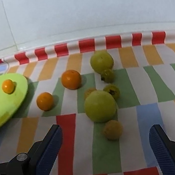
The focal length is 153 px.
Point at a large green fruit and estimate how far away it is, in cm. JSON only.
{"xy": [100, 105], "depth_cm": 21.7}
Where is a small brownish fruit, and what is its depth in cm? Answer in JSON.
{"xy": [112, 129], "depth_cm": 20.1}
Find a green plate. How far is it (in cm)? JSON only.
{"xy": [5, 110], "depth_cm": 26.7}
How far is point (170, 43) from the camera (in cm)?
42.7
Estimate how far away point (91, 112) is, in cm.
22.1
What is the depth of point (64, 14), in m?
0.378
